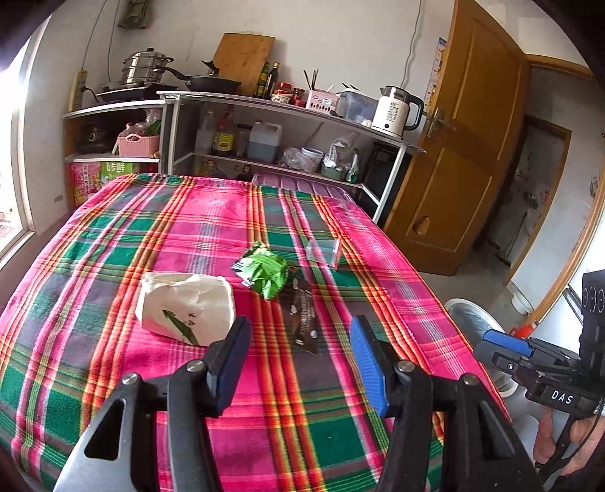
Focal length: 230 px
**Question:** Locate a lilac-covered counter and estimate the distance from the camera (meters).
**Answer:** I don't see a lilac-covered counter.

**Question:** Where in the image can you see a plaid-covered table?
**Answer:** <188, 235>

**Question:** Edge to edge, how wide is the crumpled green wrapper?
**Answer:** approx. 0.044 m

**Question:** How far away from the viewer does the dark wrapper sit?
**Answer:** approx. 0.222 m

